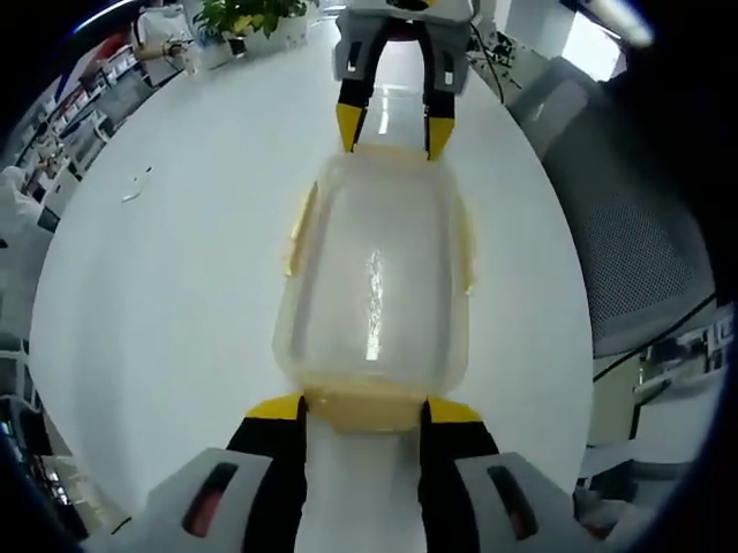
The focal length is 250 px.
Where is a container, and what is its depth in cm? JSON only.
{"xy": [373, 331], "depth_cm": 15.0}
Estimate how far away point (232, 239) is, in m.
0.192
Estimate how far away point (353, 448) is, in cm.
13.8
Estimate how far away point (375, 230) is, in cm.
18.0
